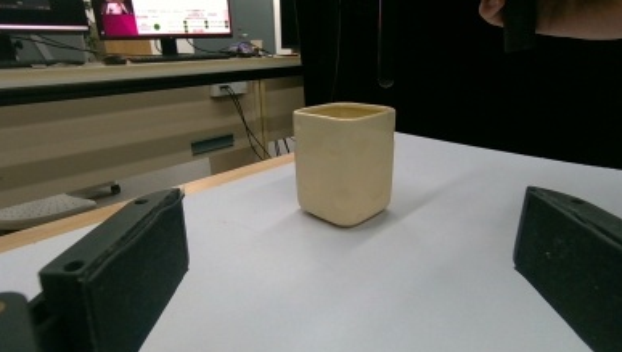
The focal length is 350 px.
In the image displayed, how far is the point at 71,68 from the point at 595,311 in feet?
4.710

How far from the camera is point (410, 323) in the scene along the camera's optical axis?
22.4 centimetres

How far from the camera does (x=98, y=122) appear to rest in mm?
1270

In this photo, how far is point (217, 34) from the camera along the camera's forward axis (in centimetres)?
179.5

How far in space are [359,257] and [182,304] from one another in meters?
0.143

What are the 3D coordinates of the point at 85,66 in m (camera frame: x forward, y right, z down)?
(1.241, -0.800, -0.389)

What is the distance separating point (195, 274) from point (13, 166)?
1.231 metres

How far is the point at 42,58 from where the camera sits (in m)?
1.647

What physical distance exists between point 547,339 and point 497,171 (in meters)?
0.321

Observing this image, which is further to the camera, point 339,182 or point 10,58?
point 10,58

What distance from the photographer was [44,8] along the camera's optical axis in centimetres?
138.7

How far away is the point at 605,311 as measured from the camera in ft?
0.223

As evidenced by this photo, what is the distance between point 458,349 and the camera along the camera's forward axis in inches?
7.99

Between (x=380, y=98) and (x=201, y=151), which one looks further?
(x=201, y=151)

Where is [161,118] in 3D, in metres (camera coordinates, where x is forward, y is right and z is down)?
(1.416, -0.605, -0.234)

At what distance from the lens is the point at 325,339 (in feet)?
0.699

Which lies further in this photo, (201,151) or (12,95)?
(201,151)
